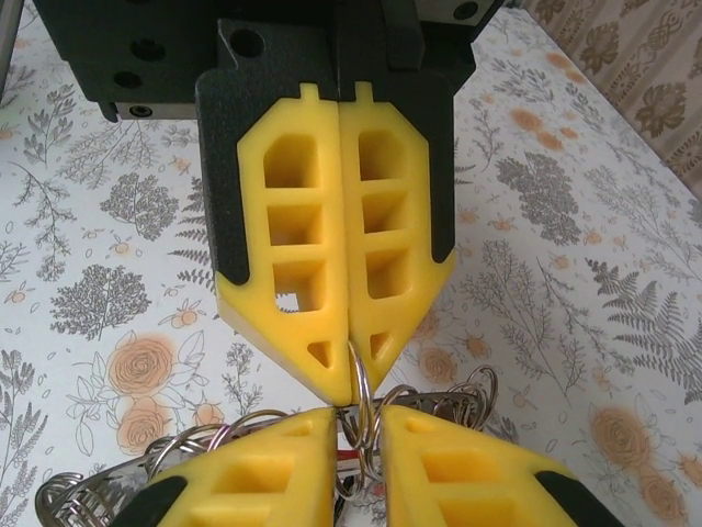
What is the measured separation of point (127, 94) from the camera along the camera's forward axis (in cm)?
10.2

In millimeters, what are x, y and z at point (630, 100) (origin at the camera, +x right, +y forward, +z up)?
(384, 589, 226)

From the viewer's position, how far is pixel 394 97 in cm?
8.8

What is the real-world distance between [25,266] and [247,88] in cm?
31.4

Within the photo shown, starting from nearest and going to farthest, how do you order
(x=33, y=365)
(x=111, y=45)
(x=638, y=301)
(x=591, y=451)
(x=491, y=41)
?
(x=111, y=45) < (x=33, y=365) < (x=591, y=451) < (x=638, y=301) < (x=491, y=41)

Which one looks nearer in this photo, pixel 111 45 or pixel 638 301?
pixel 111 45

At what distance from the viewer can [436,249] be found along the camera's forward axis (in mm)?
94

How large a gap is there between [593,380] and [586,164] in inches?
10.65

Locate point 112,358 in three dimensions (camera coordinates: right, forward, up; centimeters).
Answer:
(-15.8, 27.8, -6.2)

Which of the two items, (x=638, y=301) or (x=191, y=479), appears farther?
(x=638, y=301)

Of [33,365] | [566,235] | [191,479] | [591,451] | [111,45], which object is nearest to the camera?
[191,479]

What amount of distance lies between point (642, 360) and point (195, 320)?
0.356 meters

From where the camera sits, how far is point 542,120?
0.525 m

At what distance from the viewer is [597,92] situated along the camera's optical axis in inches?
23.16

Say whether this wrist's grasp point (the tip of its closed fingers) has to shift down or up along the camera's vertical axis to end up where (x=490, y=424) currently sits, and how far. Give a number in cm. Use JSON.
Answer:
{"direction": "down", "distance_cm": 7.7}

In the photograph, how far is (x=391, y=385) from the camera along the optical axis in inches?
11.86

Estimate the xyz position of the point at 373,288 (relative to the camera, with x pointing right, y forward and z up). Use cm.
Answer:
(0.5, 10.5, -0.6)

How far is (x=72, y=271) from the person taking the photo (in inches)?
12.09

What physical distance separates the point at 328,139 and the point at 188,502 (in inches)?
2.51

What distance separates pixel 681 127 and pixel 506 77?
22.5 centimetres

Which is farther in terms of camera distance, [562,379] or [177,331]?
[562,379]

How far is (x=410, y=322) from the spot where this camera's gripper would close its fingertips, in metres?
0.025

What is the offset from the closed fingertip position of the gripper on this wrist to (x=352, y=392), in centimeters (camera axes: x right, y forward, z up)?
(-0.2, -0.2, 0.8)

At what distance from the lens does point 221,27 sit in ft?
0.262

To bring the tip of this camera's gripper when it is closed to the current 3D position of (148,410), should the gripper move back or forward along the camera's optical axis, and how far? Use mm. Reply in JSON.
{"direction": "forward", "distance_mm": 171}

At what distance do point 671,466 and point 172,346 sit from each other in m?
0.362

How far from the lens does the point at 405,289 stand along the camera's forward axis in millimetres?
94
